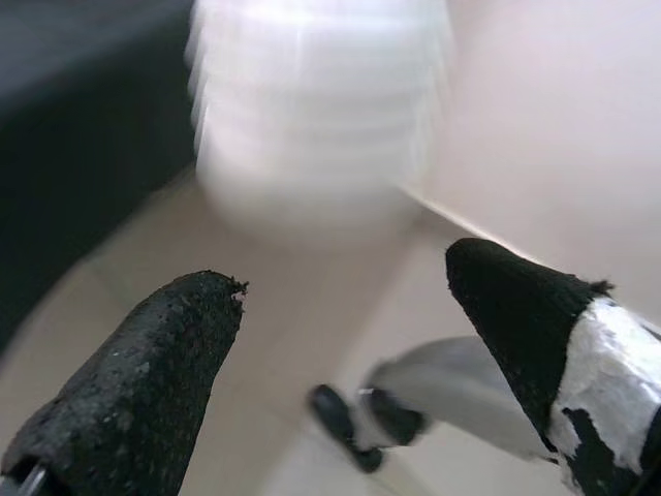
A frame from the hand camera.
| the surface at column 552, row 314 to the surface at column 155, row 453 dist | 0.067 meters. |
| 3D dist the surface at column 564, row 304 to the surface at column 130, row 331 | 0.071 meters. |
| farther from viewpoint the surface at column 474, row 222 vs the surface at column 474, row 246 | The surface at column 474, row 222. |
| line length the surface at column 608, row 334 to the surface at column 474, row 222 | 1.033 meters. |
| the surface at column 608, row 334 range from camera | 0.061 meters. |
